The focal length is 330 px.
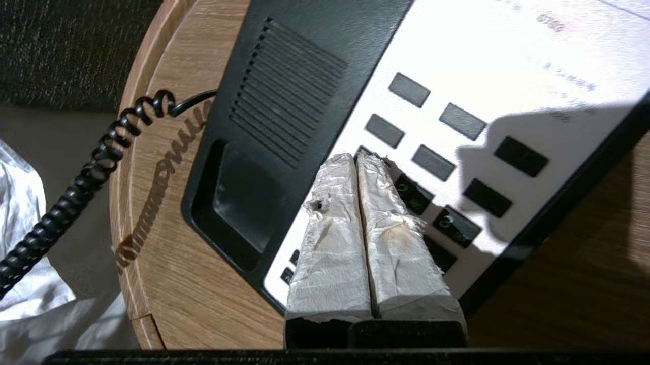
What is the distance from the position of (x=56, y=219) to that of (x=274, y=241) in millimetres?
175

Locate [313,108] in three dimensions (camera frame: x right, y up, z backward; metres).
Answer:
(-0.005, 0.032, -0.134)

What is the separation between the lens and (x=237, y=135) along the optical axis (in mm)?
158

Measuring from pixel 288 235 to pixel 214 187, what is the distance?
5.3 cm

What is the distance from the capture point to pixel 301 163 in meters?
0.14

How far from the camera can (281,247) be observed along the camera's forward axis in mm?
157

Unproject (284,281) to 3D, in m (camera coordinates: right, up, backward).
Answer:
(-0.019, -0.046, -0.157)

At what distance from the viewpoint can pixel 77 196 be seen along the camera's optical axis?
227 millimetres

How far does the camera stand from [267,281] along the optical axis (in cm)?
16.3

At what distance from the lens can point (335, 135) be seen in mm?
130

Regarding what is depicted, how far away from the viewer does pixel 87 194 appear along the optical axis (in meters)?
0.23

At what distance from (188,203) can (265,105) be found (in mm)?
77

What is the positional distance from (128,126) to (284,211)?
13.1 centimetres

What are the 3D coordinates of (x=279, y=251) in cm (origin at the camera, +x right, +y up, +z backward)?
(-2.2, -3.2, -15.8)

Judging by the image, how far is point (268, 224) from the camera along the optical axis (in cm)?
16.3

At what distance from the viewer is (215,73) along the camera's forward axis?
0.20 metres
